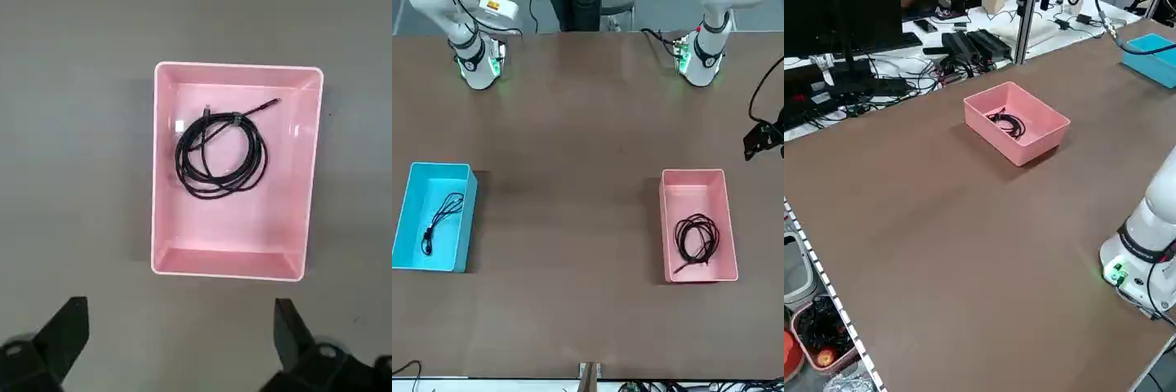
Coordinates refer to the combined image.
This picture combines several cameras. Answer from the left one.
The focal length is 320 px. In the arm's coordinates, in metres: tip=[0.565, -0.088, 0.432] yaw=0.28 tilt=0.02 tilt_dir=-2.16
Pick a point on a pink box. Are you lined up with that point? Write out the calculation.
Pink box: at (227, 264)
Where the gripper would land: (203, 194)
Error right in the image ≈ 0.042 m
Error up in the image ≈ -0.114 m
Image right, in the arm's axes = (cos(yaw), sin(yaw)) = (cos(0.28), sin(0.28)) = (0.961, 0.276)
Image up, in the arm's axes = (-sin(yaw), cos(yaw)) = (-0.276, 0.961)
Move = error right × image right + error up × image up = 0.042 × (0.961, 0.276) + (-0.114) × (-0.276, 0.961) = (0.072, -0.098) m
New position = tip + move = (0.565, -0.088) + (0.072, -0.098) = (0.637, -0.186) m
Length of the move = √(0.072² + (-0.098)²) = 0.122 m
Lined up (within 0.02 m)? 0.122 ≥ 0.02, so no
